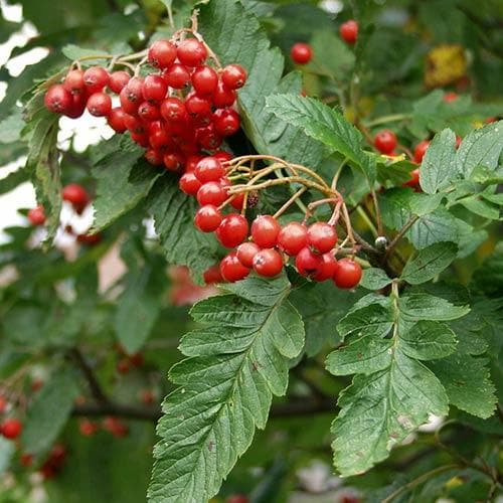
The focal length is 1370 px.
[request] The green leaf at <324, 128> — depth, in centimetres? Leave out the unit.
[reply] 39.0
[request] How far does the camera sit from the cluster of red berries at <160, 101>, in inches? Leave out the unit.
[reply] 15.9
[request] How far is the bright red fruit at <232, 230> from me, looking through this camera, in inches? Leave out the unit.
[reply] 15.2
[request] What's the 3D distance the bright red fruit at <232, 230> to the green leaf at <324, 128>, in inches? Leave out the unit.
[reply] 1.5
